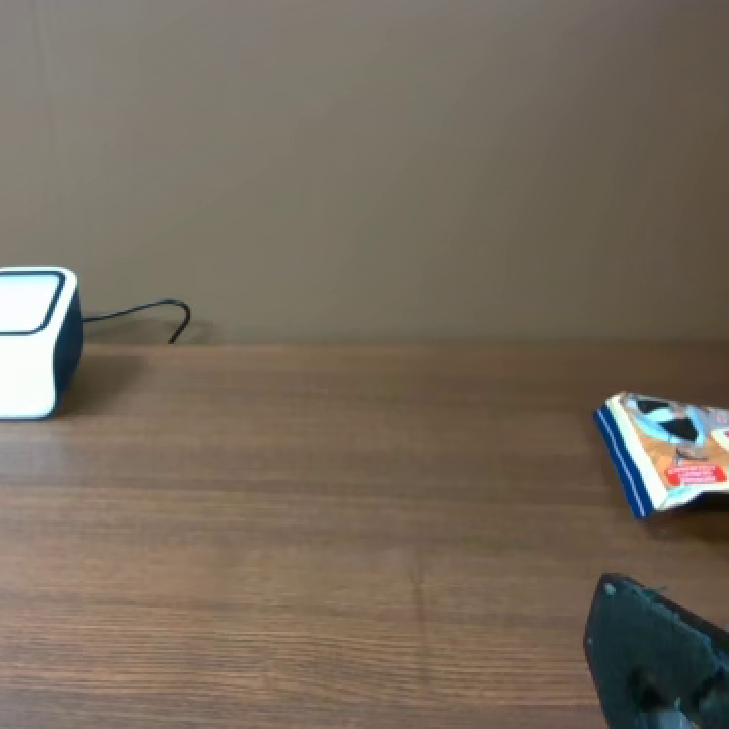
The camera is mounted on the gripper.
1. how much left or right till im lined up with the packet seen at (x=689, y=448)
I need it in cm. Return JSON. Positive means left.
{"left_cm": -25.7}
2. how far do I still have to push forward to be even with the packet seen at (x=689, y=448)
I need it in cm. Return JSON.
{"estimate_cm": 27.6}
